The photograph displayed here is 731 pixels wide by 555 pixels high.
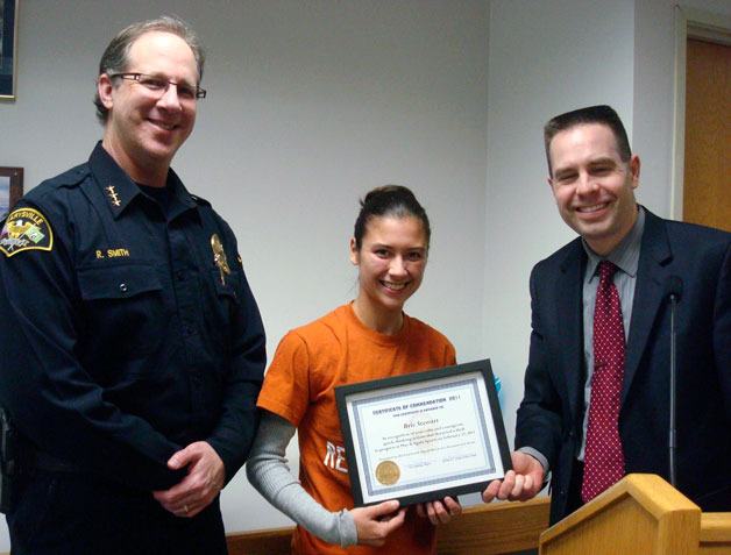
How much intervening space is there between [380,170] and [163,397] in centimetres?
191

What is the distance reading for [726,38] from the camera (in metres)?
2.75

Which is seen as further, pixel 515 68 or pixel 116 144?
pixel 515 68

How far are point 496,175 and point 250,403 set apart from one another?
207cm

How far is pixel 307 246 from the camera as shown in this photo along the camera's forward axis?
303cm

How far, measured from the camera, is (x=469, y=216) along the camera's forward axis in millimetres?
3326

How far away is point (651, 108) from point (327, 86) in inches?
50.8

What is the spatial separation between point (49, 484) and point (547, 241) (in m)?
2.14

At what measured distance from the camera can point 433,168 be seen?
324 centimetres

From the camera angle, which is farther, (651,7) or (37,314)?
(651,7)

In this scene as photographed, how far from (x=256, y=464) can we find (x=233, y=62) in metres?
1.84

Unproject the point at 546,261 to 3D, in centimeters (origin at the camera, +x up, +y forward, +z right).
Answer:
(4, 183, 46)

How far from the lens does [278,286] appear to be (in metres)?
2.99

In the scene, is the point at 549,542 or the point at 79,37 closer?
the point at 549,542

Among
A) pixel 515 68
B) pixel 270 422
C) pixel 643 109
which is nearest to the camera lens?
pixel 270 422

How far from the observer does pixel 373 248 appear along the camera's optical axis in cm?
168

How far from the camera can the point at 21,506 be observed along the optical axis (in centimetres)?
139

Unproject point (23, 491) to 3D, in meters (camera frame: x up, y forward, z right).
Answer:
(-0.42, 1.39, -0.66)

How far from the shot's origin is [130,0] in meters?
2.72

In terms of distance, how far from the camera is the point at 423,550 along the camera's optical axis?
5.24 ft

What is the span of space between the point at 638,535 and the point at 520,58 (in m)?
2.58

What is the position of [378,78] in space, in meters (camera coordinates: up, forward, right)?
(0.87, 3.12, 0.06)

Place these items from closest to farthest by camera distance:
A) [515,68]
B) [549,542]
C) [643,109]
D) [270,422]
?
1. [549,542]
2. [270,422]
3. [643,109]
4. [515,68]
